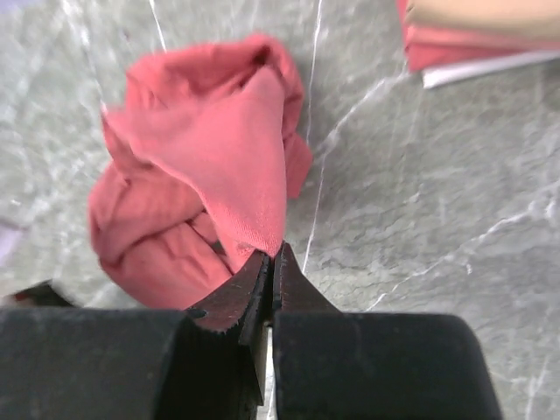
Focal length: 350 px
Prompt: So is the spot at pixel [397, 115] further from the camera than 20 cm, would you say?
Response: Yes.

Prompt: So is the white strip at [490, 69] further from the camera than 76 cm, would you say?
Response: No.

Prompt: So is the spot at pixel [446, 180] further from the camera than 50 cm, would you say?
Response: No.

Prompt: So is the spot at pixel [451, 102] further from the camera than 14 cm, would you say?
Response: Yes.

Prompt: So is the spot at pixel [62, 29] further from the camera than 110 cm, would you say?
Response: No.

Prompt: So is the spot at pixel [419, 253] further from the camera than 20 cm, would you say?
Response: Yes.

